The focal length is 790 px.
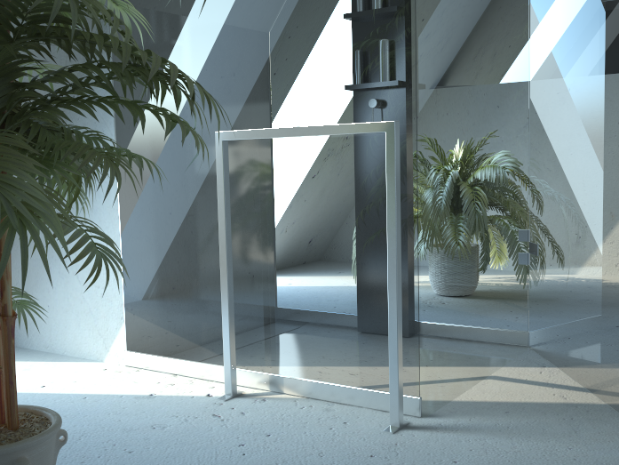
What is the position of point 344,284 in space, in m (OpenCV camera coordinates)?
(0.11, 0.16, 2.43)

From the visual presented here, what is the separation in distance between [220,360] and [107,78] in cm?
153

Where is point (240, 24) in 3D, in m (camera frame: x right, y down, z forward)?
(-0.22, -0.67, 2.55)

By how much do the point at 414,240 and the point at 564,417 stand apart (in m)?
0.67

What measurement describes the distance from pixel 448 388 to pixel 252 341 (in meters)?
0.67

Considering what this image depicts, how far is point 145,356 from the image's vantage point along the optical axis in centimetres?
292

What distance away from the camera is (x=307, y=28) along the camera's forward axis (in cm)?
242

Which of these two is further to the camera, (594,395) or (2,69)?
(594,395)

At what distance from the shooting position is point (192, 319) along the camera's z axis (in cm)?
278

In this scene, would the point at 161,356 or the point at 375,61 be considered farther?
the point at 161,356

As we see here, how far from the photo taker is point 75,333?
314 centimetres

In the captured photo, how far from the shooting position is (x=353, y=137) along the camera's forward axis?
237cm

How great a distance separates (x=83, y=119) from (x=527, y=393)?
189 cm

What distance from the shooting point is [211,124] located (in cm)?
265

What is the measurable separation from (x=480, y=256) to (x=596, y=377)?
853mm

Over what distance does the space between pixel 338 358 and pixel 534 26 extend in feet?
4.88

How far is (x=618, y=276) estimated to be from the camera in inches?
91.0

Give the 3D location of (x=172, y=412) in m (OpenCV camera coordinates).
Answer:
(-0.42, 0.56, 2.42)

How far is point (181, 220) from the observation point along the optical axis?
109 inches

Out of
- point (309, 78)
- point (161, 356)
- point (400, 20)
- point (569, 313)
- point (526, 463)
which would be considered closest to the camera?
point (526, 463)

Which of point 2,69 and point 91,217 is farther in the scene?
point 91,217

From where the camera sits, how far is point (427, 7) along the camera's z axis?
3.27m

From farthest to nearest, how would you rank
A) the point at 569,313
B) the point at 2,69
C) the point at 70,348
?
the point at 70,348 → the point at 569,313 → the point at 2,69
